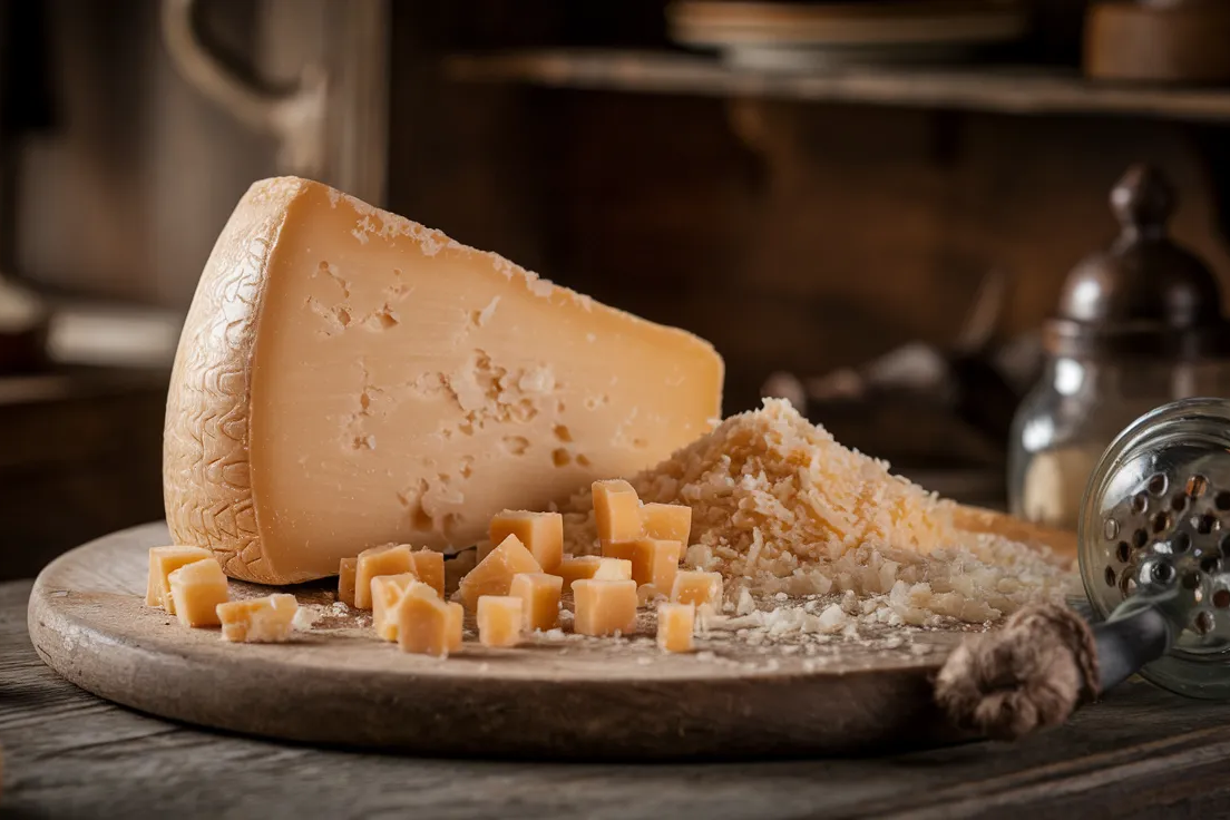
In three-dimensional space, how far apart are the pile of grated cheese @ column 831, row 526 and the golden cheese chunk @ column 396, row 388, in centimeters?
14.8

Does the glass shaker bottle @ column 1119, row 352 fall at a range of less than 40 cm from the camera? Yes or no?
No.

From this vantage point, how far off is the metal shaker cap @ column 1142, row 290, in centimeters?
96.2

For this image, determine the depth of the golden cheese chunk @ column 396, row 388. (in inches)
33.9

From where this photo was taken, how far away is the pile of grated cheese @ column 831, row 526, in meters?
0.853

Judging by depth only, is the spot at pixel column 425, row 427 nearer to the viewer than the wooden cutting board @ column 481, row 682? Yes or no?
No.

